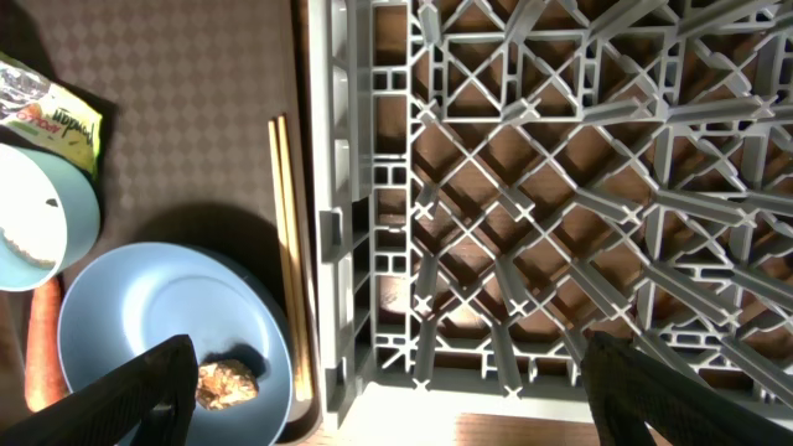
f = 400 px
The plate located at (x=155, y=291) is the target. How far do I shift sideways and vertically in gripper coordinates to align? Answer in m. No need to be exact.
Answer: 0.21 meters left, 0.13 meters down
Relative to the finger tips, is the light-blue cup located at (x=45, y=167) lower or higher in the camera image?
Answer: higher
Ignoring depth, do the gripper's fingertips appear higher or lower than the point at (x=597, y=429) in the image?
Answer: higher
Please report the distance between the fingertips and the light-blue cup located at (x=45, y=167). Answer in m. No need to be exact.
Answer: approx. 0.35 meters
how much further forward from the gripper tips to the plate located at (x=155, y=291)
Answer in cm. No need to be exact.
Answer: approx. 22 centimeters
